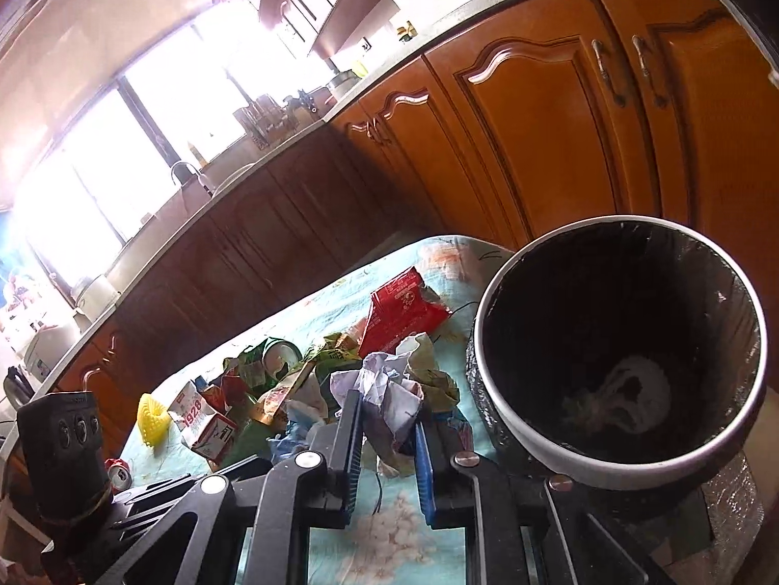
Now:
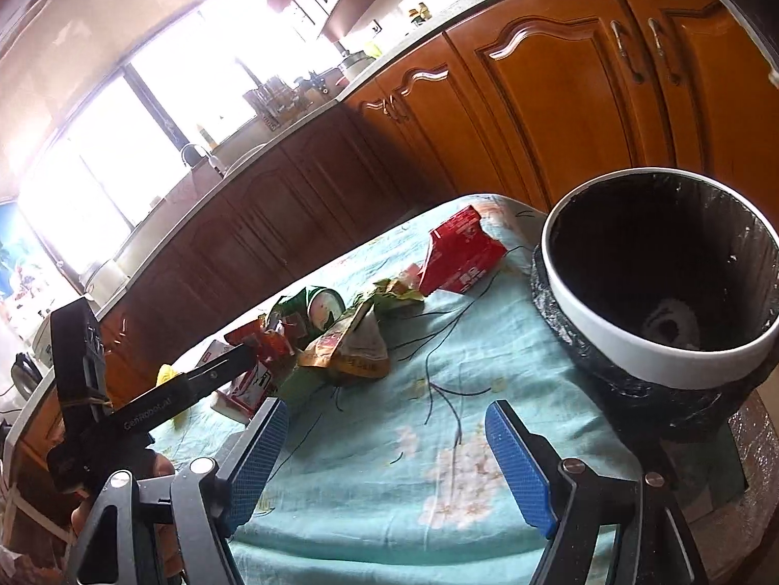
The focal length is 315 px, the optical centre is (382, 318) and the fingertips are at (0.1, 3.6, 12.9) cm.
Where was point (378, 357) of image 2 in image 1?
[319, 416]
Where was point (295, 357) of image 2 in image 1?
[249, 409]
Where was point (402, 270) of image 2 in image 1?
[353, 324]
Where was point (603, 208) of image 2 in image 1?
[558, 265]
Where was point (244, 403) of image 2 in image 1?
[204, 454]
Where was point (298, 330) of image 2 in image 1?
[257, 378]
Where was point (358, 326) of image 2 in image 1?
[301, 386]
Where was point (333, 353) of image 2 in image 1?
[276, 412]
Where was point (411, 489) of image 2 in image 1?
[334, 547]
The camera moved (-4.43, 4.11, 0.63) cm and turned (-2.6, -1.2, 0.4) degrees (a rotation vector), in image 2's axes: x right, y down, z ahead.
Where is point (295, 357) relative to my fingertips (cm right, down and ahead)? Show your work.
Match in image 1: (249, 409)
Lens distortion: too large to triangulate
Depth by eye ~ 27.6 cm
Right of the camera ~ -7.9 cm
Down from the camera ~ 3.5 cm
Offset = (right, down, depth) - fingertips = (-7.9, 3.5, 27.6) - (0.1, 3.6, 12.9) = (-8.0, -0.1, 14.7) cm
Between the fingers? no
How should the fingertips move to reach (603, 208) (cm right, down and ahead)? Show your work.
Match in image 1: (558, 265)
Lens distortion: too large to triangulate
Depth by eye ~ 21.4 cm
Right of the camera ~ 19.5 cm
Down from the camera ~ -9.7 cm
Offset = (right, down, depth) - fingertips = (19.5, -9.7, 21.4) - (0.1, 3.6, 12.9) = (19.4, -13.3, 8.5) cm
Between the fingers? no
